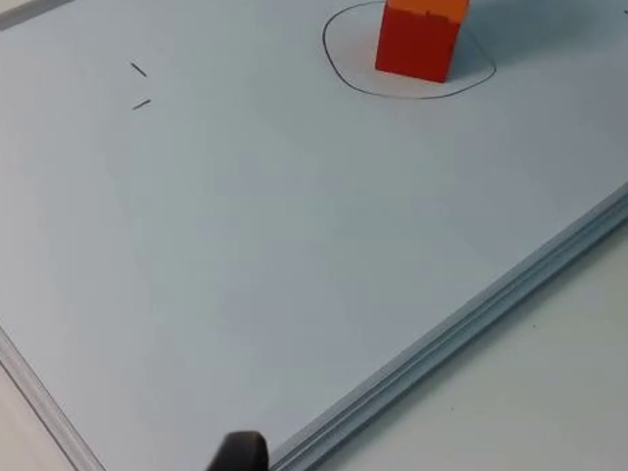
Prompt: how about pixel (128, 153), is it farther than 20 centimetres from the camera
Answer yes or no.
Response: yes

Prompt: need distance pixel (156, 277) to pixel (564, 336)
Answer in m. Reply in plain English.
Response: The direct distance between pixel (156, 277) and pixel (564, 336) works out to 0.226 metres.

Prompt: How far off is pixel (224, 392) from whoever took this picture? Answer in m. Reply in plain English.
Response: Pixel (224, 392) sits 0.414 metres from the camera.

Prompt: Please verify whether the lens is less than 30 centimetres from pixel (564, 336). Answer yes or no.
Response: no

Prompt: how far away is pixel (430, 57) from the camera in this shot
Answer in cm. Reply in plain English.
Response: From the lens, pixel (430, 57) is about 54.8 centimetres away.

